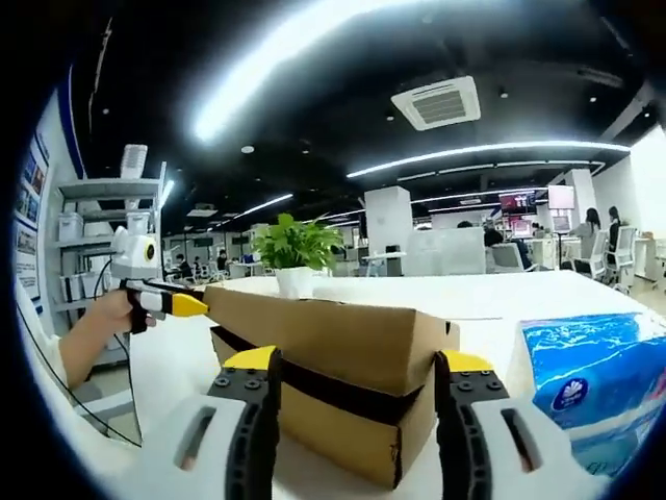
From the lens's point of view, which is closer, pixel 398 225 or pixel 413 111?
pixel 413 111

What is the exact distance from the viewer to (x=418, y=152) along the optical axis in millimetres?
3484

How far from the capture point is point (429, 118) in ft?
7.407

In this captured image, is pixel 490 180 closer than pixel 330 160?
No

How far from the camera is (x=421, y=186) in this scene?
17.429 ft

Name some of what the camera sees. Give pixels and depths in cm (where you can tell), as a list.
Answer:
- blue soft tissue pack [587,375]
- box [343,332]: 10.2 cm

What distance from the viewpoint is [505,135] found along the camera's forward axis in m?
2.569

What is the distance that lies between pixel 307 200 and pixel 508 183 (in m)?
5.304

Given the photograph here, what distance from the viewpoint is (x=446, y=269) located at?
43.30 inches

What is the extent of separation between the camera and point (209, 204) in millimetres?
4603

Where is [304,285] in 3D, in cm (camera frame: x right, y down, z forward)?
(-17.9, 12.0, 81.4)

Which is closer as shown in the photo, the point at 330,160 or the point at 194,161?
the point at 194,161

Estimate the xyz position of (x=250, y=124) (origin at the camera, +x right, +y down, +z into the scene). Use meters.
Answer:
(-1.301, -1.672, 2.230)

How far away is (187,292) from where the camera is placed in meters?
0.254

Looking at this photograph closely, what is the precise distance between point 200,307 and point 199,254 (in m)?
6.210

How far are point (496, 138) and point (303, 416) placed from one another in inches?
162.15

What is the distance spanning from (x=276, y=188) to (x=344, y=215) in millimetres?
1860

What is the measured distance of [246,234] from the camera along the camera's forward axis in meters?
5.353
